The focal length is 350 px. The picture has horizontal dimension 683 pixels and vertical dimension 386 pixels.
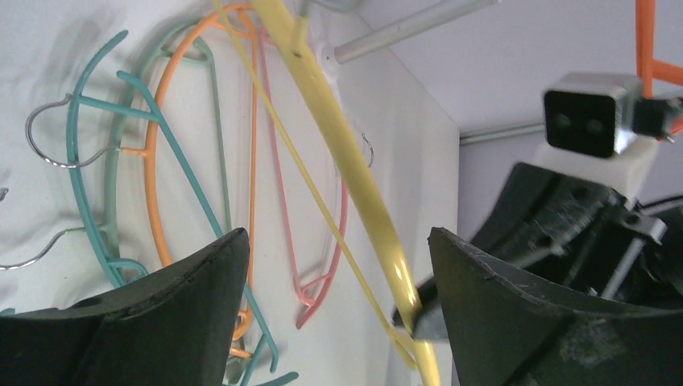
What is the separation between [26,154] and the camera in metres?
0.253

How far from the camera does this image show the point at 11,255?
0.242 m

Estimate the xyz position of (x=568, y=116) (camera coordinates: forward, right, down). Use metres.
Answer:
(0.197, 0.129, -0.045)

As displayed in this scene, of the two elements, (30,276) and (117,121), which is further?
(117,121)

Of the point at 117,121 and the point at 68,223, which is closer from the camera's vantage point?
the point at 68,223

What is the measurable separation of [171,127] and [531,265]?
1.070 feet

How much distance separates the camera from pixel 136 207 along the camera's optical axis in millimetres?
307

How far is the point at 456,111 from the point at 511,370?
875 mm

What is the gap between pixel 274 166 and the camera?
434 millimetres

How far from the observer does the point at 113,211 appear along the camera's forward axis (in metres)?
0.290

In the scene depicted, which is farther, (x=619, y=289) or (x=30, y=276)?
(x=30, y=276)

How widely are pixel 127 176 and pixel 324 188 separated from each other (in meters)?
0.259

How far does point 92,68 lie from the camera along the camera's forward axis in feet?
0.938

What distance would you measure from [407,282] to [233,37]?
365 millimetres

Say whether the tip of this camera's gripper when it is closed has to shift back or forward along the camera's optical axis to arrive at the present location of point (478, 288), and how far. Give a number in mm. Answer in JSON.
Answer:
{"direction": "back", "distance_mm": 53}

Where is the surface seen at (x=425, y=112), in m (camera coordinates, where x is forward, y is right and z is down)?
(0.792, 0.189, -0.187)

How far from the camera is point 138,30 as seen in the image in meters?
0.321

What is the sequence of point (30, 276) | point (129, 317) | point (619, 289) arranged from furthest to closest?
point (30, 276) → point (619, 289) → point (129, 317)

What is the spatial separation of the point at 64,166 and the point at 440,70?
2.215ft

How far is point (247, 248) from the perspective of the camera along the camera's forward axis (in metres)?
0.147

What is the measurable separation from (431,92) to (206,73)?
57.5 centimetres

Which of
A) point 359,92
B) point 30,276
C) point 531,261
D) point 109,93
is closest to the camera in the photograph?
point 531,261

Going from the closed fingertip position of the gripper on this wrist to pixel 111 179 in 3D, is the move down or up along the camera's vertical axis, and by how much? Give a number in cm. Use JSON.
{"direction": "up", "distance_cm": 3.0}

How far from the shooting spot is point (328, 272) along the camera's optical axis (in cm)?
49.1

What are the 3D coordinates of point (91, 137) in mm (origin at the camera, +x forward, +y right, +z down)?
(284, -209, -47)

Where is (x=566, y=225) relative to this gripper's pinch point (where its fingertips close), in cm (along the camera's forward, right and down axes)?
(2.3, 11.4, -0.2)

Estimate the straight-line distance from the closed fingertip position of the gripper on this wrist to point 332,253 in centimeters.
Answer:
36.2
